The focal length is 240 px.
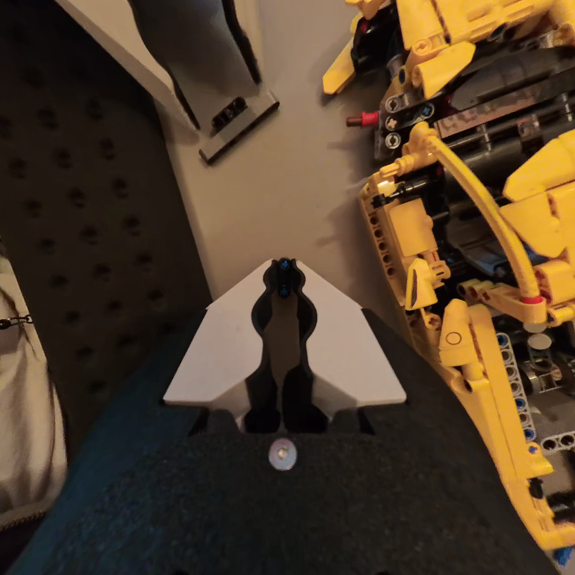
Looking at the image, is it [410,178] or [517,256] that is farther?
[410,178]

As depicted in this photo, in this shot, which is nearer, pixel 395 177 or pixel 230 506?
pixel 230 506

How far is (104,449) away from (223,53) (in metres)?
0.196

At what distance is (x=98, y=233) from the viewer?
13.5 cm

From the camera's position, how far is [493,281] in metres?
0.108

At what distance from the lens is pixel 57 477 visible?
0.671 feet

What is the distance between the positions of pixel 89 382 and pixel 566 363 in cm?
26.4

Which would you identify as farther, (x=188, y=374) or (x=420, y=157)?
(x=420, y=157)

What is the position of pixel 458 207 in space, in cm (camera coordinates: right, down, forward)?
(7.9, -3.7, 11.1)

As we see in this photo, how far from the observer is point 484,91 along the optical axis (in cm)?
10.0

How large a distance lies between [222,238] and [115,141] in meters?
0.075

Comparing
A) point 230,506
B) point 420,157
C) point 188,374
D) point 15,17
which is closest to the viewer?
point 230,506

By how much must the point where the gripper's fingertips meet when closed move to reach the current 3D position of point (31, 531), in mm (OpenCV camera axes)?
(-178, 185, 16)

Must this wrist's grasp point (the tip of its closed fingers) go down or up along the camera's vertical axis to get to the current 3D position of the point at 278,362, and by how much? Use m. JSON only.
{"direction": "down", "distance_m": 0.066}

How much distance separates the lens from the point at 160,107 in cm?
14.8

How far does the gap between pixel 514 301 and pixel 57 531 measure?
13.9cm

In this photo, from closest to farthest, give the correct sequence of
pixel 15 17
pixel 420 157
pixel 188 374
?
1. pixel 188 374
2. pixel 420 157
3. pixel 15 17

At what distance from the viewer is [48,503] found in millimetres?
200

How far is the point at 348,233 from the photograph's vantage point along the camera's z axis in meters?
0.151

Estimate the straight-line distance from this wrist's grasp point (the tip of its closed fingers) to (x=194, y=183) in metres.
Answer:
0.077

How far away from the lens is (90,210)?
134 mm

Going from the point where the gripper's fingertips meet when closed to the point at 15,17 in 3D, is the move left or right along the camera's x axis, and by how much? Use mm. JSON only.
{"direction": "left", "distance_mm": 139}

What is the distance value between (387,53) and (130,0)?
0.120 metres

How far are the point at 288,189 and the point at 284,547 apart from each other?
0.497 ft

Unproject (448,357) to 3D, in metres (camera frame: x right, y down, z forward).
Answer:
(0.073, 0.032, 0.110)

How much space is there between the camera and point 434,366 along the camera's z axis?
12.5cm

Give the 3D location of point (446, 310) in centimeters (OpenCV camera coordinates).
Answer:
(7.0, 1.0, 10.6)
